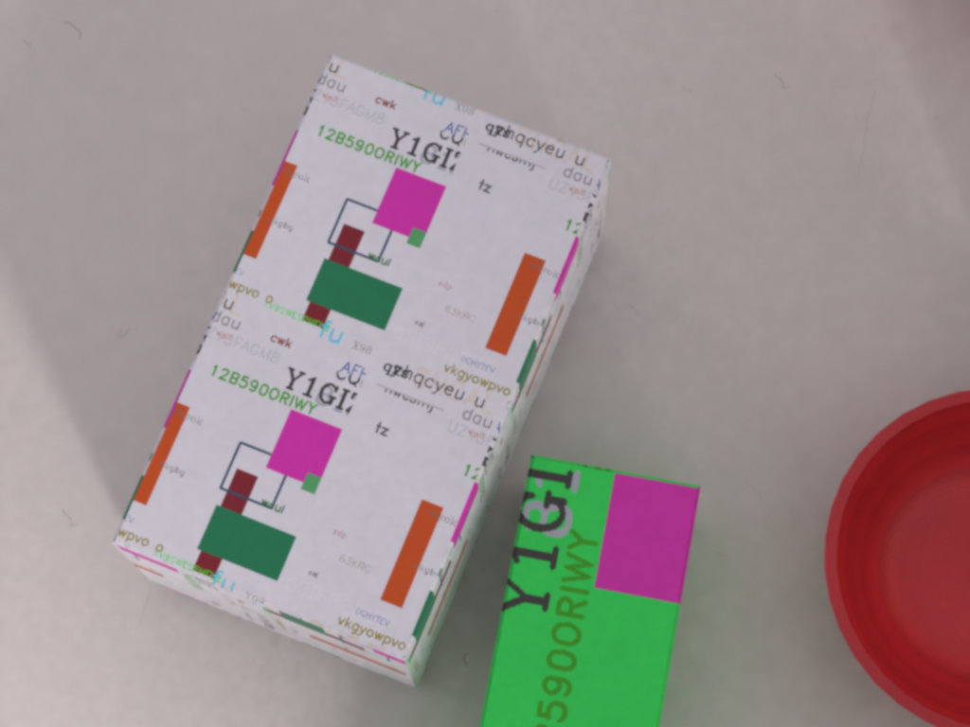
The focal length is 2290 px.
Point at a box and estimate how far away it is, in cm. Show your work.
Pixel: (368, 370)
Edges: (260, 625), (472, 106)
Apparent size = √((472 − 260)² + (625 − 106)²) = 561 px
Physical size ≈ 13.8 cm
Depth = focal length × physical size ÷ apparent size = 2290 × 13.8 ÷ 561 = 56.3 cm
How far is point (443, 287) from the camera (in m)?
0.539
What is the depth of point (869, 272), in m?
0.602
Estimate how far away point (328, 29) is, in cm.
62.1
